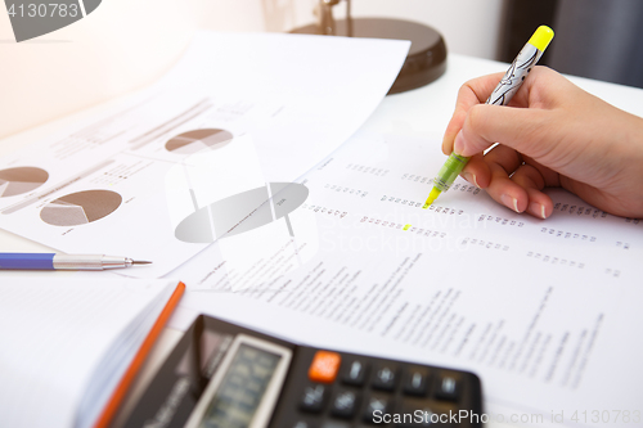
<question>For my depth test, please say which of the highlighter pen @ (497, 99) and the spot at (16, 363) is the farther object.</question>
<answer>The highlighter pen @ (497, 99).</answer>
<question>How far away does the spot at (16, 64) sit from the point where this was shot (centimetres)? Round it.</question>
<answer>Around 47cm.</answer>
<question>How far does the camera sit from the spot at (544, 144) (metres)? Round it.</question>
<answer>Around 0.35m.</answer>
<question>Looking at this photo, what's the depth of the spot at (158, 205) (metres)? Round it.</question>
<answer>Around 0.39m.</answer>
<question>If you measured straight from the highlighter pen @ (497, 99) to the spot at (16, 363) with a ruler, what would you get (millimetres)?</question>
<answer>Around 279mm.</answer>
